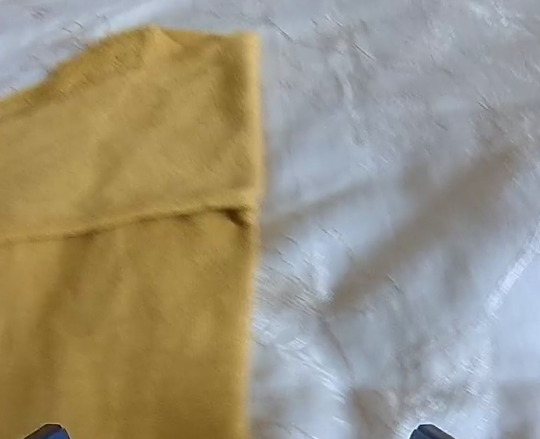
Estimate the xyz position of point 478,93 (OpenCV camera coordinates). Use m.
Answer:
(0.120, -0.076, 0.280)

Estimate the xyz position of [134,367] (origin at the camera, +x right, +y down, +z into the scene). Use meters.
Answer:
(-0.051, 0.055, 0.185)

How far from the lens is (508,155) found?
24.0 centimetres

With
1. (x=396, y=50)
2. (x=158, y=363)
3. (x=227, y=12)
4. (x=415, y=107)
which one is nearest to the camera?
(x=158, y=363)

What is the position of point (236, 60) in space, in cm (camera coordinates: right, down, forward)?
(-1.9, -9.8, 30.7)

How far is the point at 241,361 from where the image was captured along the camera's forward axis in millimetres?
186

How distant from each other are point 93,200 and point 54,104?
0.105 metres

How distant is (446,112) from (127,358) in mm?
208

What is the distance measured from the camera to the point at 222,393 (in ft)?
0.576

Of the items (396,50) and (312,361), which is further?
(396,50)

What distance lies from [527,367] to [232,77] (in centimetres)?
22.0

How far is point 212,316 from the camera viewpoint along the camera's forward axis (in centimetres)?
19.8

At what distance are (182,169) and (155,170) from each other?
1.4 cm

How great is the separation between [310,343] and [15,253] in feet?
0.485

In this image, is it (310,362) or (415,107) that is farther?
(415,107)

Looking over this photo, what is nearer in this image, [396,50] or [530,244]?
[530,244]

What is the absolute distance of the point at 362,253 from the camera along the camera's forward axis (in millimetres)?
222

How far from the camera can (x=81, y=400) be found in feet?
0.583

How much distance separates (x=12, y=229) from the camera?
0.787ft

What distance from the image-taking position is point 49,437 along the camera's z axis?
0.353ft

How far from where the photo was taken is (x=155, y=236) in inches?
9.03

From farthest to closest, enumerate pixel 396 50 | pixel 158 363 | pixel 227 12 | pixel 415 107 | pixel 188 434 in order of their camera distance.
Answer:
1. pixel 227 12
2. pixel 396 50
3. pixel 415 107
4. pixel 158 363
5. pixel 188 434
